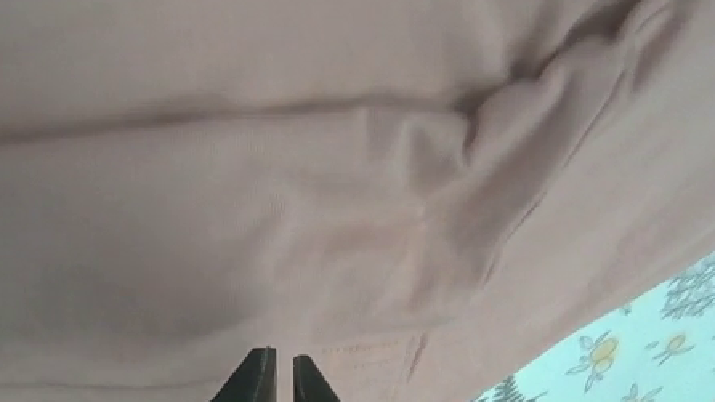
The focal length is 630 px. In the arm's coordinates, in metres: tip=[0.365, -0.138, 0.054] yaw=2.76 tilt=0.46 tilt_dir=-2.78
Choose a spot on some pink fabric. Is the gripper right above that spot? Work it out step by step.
Pink fabric: at (111, 146)
Where the gripper would land: (239, 290)
Gap right in the image: about -0.029 m
Gap up in the image: about 0.045 m
Image right, in the arm's axes = (cos(yaw), sin(yaw)) = (cos(2.76), sin(2.76)) = (-0.928, 0.372)
Image up, in the arm's axes = (-sin(yaw), cos(yaw)) = (-0.372, -0.928)
Move = gap right * image right + gap up * image up = -0.029 * (-0.928, 0.372) + 0.045 * (-0.372, -0.928) = (0.010, -0.053) m
Goal = tip + move = (0.365, -0.138) + (0.010, -0.053) = (0.375, -0.191) m
Length of the move = sqrt(0.010^2 + (-0.053)^2) = 0.054 m
Lined up (within 0.02 m)? 0.054 >= 0.02, so no
